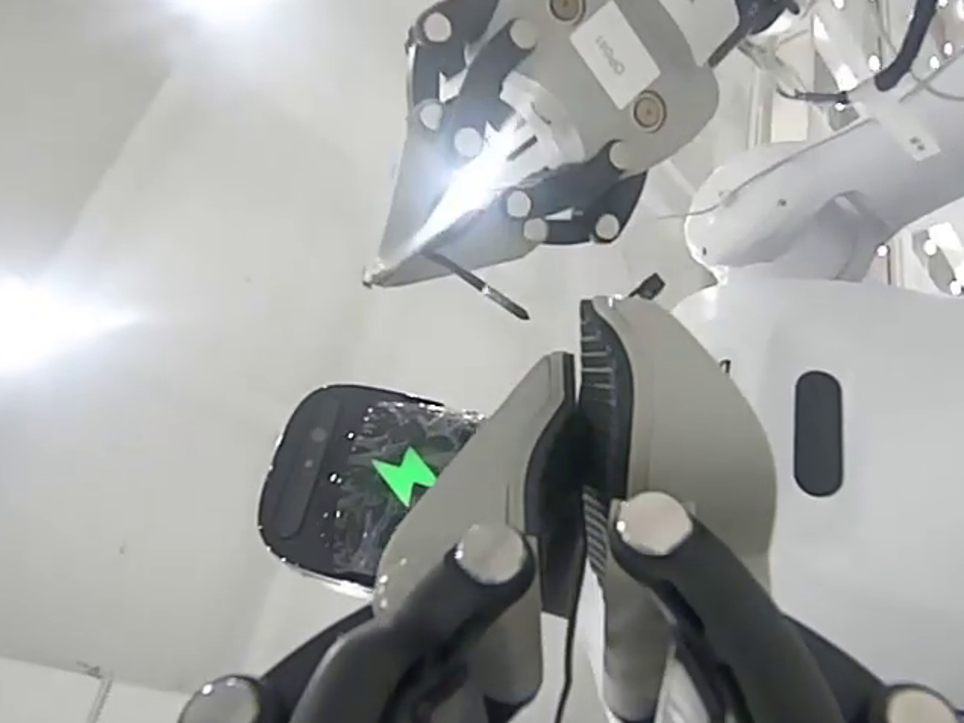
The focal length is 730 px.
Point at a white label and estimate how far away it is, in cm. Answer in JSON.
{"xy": [607, 43], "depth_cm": 21.4}
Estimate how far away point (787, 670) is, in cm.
7.1
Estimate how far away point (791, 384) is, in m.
0.388
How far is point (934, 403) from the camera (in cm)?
37.2
